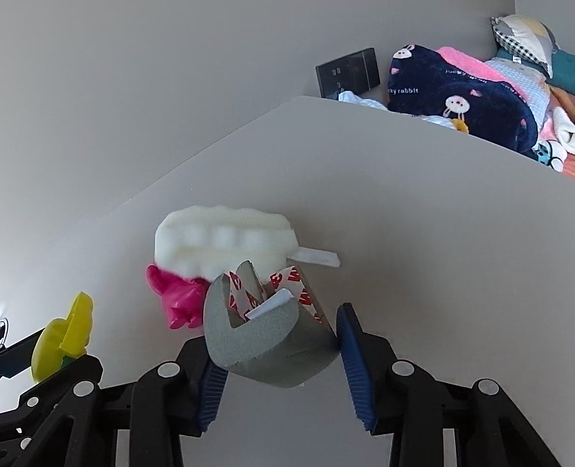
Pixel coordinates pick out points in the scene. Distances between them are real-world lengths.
<question>Find the distance between pixel column 181, row 368 and pixel column 410, row 139.</question>
<answer>~308 mm.</answer>
<question>Are the camera and pixel column 410, row 139 more than 400 mm apart? Answer yes or no.</question>
<answer>No.</answer>
<question>What's the camera depth reading for pixel column 181, row 368?</question>
<answer>~77 mm.</answer>
<question>Where along the depth axis is pixel column 115, row 48, counting from the camera?</question>
<answer>~246 mm.</answer>
